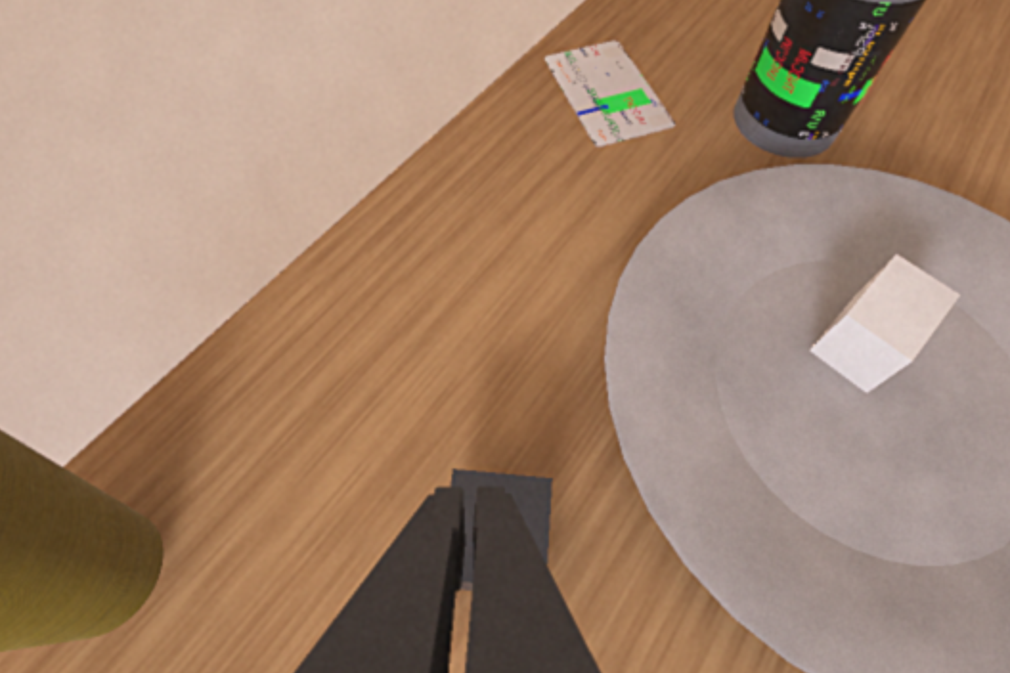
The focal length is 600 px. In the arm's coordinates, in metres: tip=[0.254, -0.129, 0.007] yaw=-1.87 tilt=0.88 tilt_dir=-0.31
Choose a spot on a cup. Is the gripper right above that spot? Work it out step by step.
Cup: pixel (10, 542)
Spot straight below the gripper: (481, 555)
Offset right in the image ≈ -0.119 m
Offset up in the image ≈ -0.002 m
Image right, in the arm's axes = (cos(yaw), sin(yaw)) = (cos(-1.87), sin(-1.87)) = (-0.295, -0.956)
Image up, in the arm's axes = (-sin(yaw), cos(yaw)) = (0.956, -0.295)
Move = offset right · image right + offset up · image up = -0.119 · (-0.295, -0.956) + (-0.002) · (0.956, -0.295) = (0.033, 0.114) m
New position = tip + move = (0.254, -0.129) + (0.033, 0.114) = (0.287, -0.015) m
Length of the move = √(0.033² + 0.114²) = 0.119 m
Lined up (within 0.02 m)? 0.119 ≥ 0.02, so no
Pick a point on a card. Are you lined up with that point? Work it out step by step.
Card: pixel (609, 92)
Spot straight below the gripper: (481, 555)
Offset right in the image ≈ 0.075 m
Offset up in the image ≈ 0.274 m
Image right, in the arm's axes = (cos(yaw), sin(yaw)) = (cos(-1.87), sin(-1.87)) = (-0.295, -0.956)
Image up, in the arm's axes = (-sin(yaw), cos(yaw)) = (0.956, -0.295)
Move = offset right · image right + offset up · image up = 0.075 · (-0.295, -0.956) + 0.274 · (0.956, -0.295) = (0.240, -0.153) m
New position = tip + move = (0.254, -0.129) + (0.240, -0.153) = (0.494, -0.282) m
Length of the move = √(0.240² + (-0.153)²) = 0.285 m
Lined up (within 0.02 m)? 0.285 ≥ 0.02, so no
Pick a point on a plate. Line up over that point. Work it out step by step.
Plate: pixel (905, 486)
Spot straight below the gripper: (481, 555)
Offset right in the image ≈ 0.178 m
Offset up in the image ≈ 0.030 m
Image right, in the arm's axes = (cos(yaw), sin(yaw)) = (cos(-1.87), sin(-1.87)) = (-0.295, -0.956)
Image up, in the arm's axes = (-sin(yaw), cos(yaw)) = (0.956, -0.295)
Move = offset right · image right + offset up · image up = 0.178 · (-0.295, -0.956) + 0.030 · (0.956, -0.295) = (-0.024, -0.179) m
New position = tip + move = (0.254, -0.129) + (-0.024, -0.179) = (0.230, -0.308) m
Length of the move = √((-0.024)² + (-0.179)²) = 0.181 m
Already lined up (within 0.02 m)? 0.181 ≥ 0.02, so no
